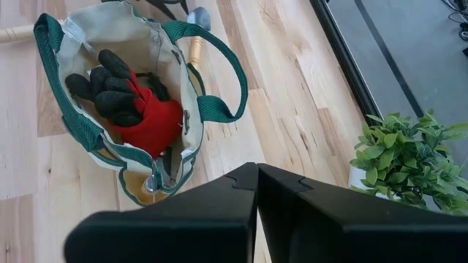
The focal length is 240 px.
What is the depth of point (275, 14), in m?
0.510
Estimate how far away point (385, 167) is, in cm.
29.5
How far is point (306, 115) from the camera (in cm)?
43.3
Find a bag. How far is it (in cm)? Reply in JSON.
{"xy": [104, 26], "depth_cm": 26.2}
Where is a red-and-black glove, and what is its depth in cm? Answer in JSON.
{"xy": [145, 117], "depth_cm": 27.1}
